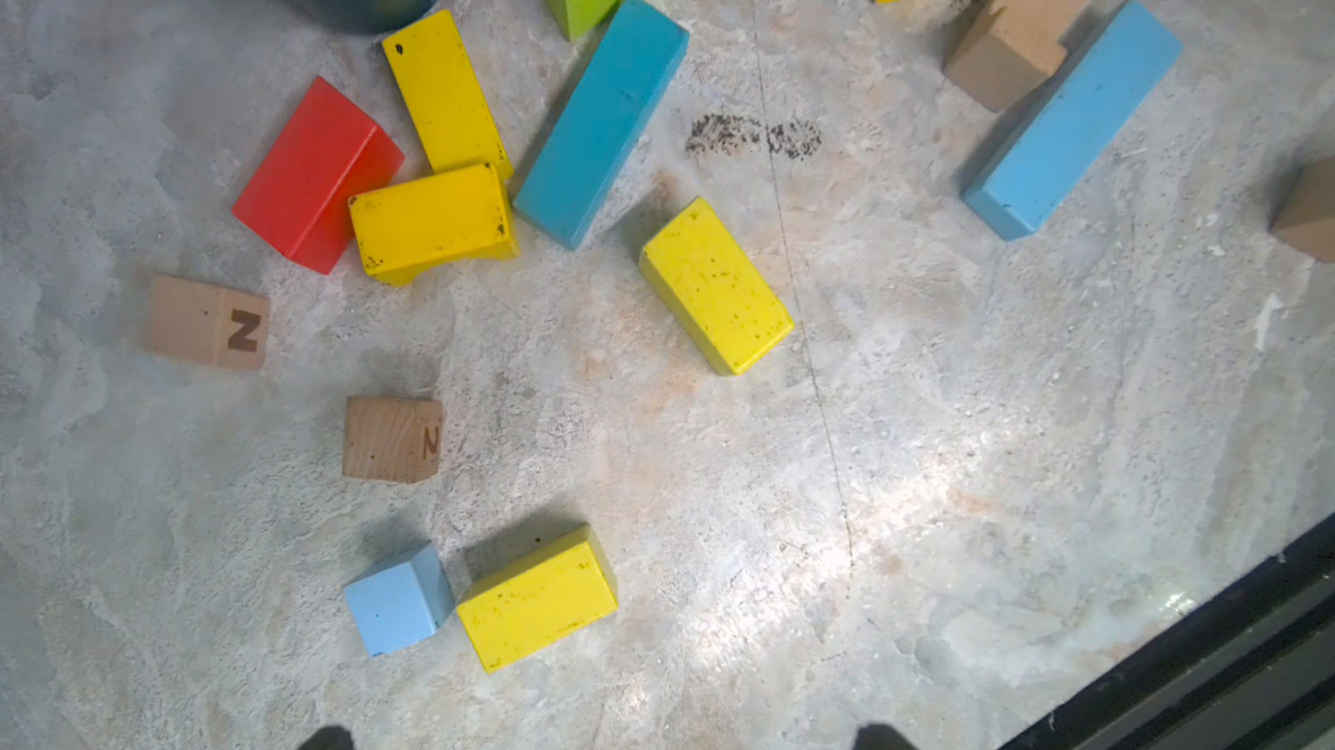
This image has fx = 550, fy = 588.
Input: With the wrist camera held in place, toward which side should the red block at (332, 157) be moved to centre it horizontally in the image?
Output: right
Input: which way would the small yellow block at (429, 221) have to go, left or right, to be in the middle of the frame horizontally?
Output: right
